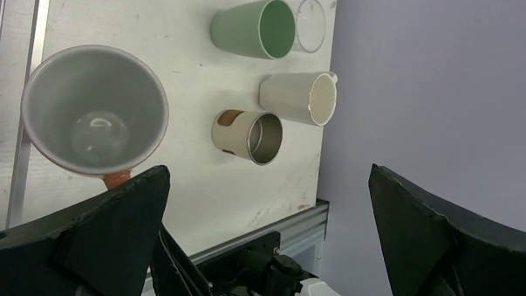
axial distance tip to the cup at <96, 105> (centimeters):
5.9
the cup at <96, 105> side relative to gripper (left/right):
left
